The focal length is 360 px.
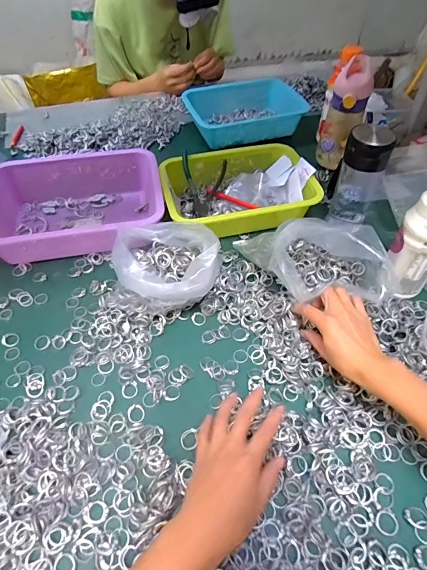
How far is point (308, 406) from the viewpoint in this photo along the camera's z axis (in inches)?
17.30

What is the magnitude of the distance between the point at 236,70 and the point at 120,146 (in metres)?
1.458

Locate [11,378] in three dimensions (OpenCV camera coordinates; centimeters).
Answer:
(-26.7, 12.4, 47.3)

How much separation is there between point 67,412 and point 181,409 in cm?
14.0

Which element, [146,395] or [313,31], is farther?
[313,31]

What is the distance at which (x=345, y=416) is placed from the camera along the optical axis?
0.432 metres

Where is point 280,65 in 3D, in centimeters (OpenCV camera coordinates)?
(34.8, -114.3, 186.6)

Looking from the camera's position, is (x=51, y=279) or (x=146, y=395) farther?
(x=51, y=279)

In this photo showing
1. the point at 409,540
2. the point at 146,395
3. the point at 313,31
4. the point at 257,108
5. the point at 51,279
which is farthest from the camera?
the point at 313,31

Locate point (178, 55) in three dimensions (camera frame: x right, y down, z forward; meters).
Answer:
(-0.103, -0.673, 1.051)

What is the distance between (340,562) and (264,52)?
83.82 inches

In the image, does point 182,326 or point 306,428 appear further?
point 182,326

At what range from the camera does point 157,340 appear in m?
0.507

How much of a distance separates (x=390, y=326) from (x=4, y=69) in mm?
1953

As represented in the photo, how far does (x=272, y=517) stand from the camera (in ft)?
1.216

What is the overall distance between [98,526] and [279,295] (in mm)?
366

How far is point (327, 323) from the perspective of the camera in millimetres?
434

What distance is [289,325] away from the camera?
1.666ft

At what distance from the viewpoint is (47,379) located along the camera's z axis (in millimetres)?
470

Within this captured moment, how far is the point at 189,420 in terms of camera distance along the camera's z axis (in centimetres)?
44.3

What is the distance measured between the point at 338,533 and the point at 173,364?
0.852ft

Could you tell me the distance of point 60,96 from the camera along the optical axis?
1339 millimetres

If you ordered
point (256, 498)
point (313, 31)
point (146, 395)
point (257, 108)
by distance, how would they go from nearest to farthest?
1. point (256, 498)
2. point (146, 395)
3. point (257, 108)
4. point (313, 31)
